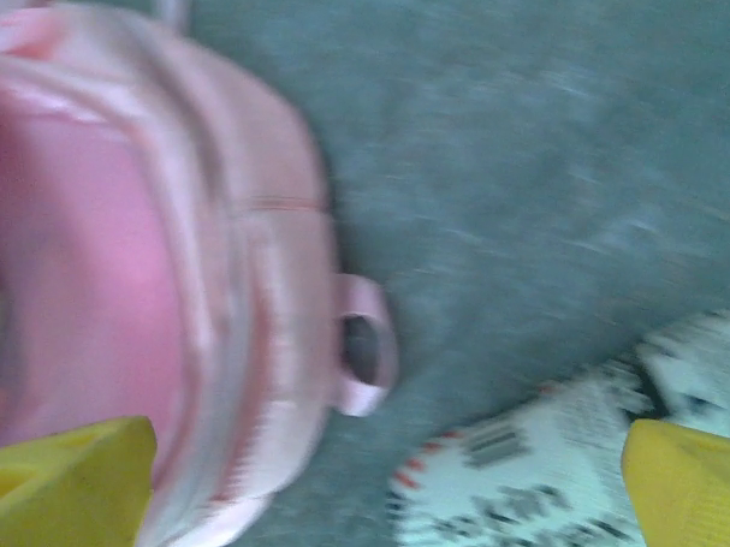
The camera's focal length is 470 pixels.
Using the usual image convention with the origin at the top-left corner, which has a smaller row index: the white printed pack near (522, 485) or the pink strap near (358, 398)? the pink strap
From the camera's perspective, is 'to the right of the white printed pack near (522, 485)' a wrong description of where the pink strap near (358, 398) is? yes
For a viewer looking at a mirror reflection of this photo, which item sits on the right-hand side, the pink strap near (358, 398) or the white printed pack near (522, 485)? the pink strap
